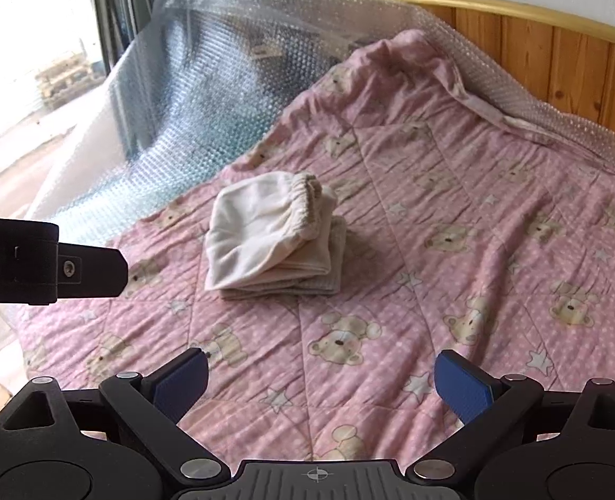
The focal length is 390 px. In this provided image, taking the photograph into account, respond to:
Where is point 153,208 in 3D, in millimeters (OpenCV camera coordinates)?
(-245, -68, 596)

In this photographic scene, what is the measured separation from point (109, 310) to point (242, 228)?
19.9 cm

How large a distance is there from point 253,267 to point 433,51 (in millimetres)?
461

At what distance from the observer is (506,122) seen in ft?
1.80

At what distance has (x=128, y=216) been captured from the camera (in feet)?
1.94

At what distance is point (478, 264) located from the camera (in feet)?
1.32

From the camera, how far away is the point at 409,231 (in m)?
0.46

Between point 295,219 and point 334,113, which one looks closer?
point 295,219

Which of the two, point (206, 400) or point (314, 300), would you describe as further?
point (314, 300)

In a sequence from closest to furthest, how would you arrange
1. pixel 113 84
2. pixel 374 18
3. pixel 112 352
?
1. pixel 112 352
2. pixel 374 18
3. pixel 113 84

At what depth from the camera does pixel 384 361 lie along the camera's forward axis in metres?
0.33

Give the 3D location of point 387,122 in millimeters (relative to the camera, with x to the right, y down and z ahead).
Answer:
(129, -209, 614)

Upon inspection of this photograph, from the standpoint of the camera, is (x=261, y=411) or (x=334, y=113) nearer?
(x=261, y=411)

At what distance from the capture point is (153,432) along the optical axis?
2.58 inches

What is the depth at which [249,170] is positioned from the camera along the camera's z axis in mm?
613

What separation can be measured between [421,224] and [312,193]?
155mm

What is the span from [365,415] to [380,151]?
16.36 inches

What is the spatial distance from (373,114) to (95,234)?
49.5 cm

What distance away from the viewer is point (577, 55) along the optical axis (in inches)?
16.82

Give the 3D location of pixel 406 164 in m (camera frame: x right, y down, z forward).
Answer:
(0.145, -0.128, 0.565)

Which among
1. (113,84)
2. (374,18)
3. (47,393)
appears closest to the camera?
(47,393)

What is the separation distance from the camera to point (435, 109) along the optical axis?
1.943 ft

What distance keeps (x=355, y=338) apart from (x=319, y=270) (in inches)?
2.92
